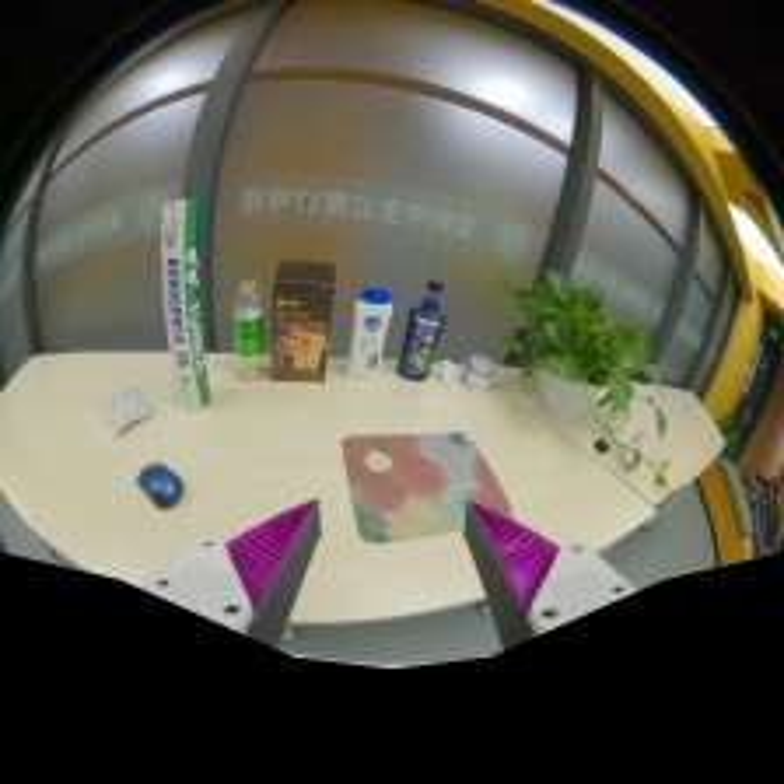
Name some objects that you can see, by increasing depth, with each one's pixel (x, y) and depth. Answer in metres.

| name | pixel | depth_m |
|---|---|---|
| tall green white box | [180, 218] | 0.302 |
| blue computer mouse | [162, 484] | 0.322 |
| floral mouse pad | [400, 484] | 0.465 |
| white bottle | [246, 302] | 0.513 |
| brown cardboard box | [302, 292] | 0.526 |
| green potted plant | [575, 362] | 0.565 |
| white bottle | [372, 316] | 0.601 |
| dark blue pump bottle | [425, 327] | 0.647 |

